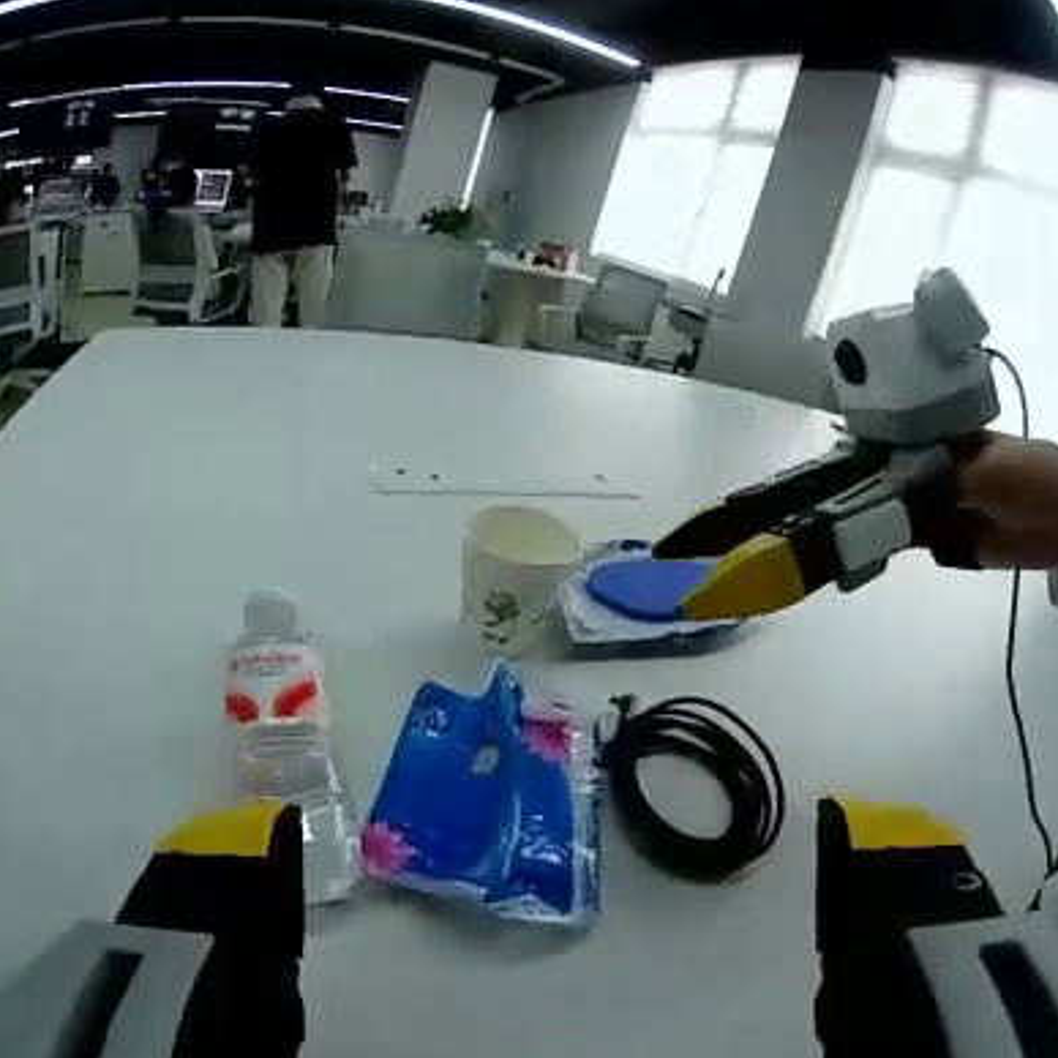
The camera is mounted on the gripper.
the cup physical width = 5.9cm
the cup depth value = 34.1cm
the cup overall length = 9.0cm
